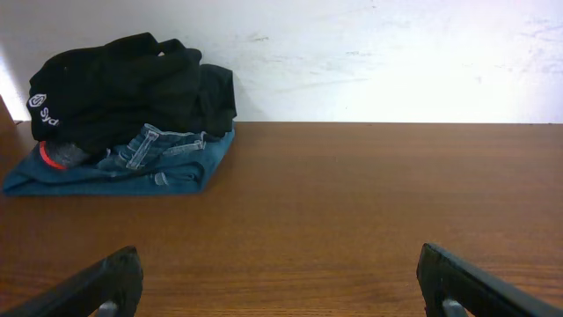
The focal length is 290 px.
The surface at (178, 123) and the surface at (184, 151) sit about 0.040 m from each other.
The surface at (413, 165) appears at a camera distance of 0.475 m.
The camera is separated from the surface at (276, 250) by 0.317 m.
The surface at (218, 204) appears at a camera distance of 0.383 m.
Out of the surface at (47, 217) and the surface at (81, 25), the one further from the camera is the surface at (81, 25).
